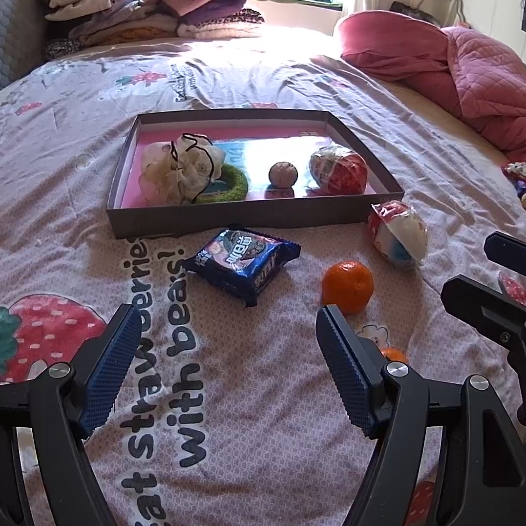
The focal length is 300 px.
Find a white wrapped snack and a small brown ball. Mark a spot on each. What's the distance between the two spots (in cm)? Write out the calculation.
White wrapped snack: pixel (400, 233), depth ≈ 22.6 cm
Small brown ball: pixel (282, 174), depth ≈ 31.0 cm
Difference across the image ≈ 10.8 cm
Depth difference = 31.0 - 22.6 = 8.4 cm
Straight-line distance = sqrt(difference across the image^2 + depth difference^2) = sqrt(10.8^2 + 8.4^2) = 13.7 cm
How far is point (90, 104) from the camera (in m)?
0.50
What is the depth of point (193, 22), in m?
1.02
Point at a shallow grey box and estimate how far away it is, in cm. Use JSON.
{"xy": [236, 216], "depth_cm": 27.1}
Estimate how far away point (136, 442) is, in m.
0.14
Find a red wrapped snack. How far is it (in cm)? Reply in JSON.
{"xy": [339, 170], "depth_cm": 28.8}
